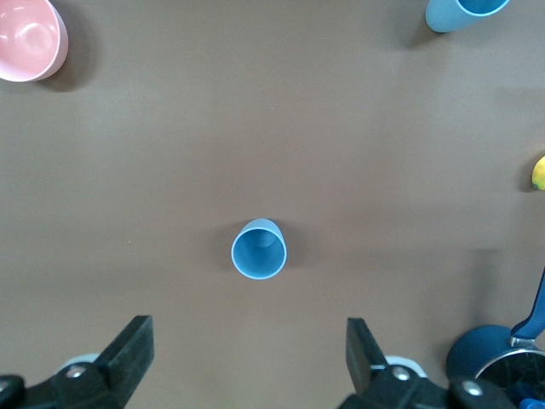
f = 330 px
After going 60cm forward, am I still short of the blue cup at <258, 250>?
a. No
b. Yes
a. No

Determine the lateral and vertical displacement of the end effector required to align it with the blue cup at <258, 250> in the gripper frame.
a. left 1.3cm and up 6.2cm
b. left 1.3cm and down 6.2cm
b. left 1.3cm and down 6.2cm

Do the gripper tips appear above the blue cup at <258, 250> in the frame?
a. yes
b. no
b. no

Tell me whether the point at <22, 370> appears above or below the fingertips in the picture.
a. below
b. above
a. below

